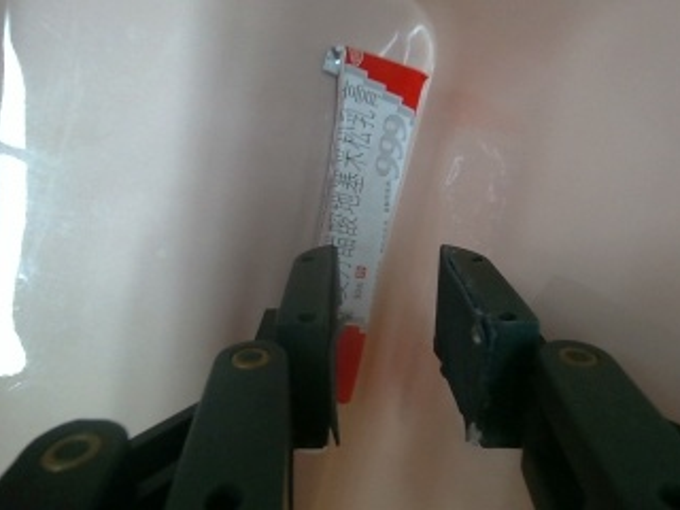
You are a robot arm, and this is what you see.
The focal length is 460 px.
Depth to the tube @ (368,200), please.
0.139 meters
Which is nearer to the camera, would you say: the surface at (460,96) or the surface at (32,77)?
the surface at (32,77)
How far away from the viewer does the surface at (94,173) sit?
0.130 meters
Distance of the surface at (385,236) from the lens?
0.142 meters
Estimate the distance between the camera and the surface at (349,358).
0.138 meters
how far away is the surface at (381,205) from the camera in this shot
0.140 meters
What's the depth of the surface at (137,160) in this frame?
0.133 meters
